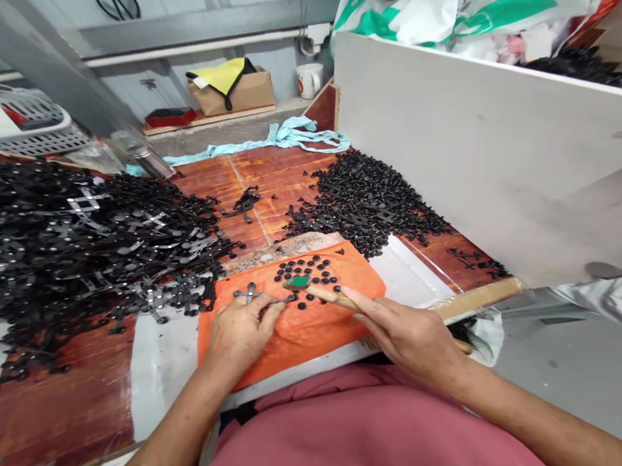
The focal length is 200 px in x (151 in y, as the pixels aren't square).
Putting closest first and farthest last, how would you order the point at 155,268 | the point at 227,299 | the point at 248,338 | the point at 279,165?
the point at 248,338 → the point at 227,299 → the point at 155,268 → the point at 279,165

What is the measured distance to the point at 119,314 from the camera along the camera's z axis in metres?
0.358

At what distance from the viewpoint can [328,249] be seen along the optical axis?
40.8 centimetres

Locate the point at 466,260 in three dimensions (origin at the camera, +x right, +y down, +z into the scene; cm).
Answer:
(30.4, 7.2, 41.2)

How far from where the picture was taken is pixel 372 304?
0.244 meters

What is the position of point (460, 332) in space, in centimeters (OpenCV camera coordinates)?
(60.4, 53.7, 85.6)

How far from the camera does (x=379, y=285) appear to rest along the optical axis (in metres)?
0.364

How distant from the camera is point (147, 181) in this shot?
565mm

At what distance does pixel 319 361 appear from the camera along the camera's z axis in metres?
0.308

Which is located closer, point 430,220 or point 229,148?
point 430,220

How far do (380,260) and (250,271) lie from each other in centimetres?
26.2

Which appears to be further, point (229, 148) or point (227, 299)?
point (229, 148)

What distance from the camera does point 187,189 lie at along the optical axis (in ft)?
1.977

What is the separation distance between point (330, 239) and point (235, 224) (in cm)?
24.1

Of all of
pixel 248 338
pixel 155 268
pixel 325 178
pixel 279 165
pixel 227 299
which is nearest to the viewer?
pixel 248 338

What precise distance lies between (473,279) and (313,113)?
74.1cm

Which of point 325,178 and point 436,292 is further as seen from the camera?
point 325,178

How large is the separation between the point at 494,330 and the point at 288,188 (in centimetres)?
105.4

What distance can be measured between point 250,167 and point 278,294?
1.667 feet

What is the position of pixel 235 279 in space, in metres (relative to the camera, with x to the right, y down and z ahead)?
(-0.148, 0.120, 0.391)

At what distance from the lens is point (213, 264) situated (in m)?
0.395

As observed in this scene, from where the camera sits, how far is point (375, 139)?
54.8cm

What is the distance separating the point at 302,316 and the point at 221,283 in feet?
0.576
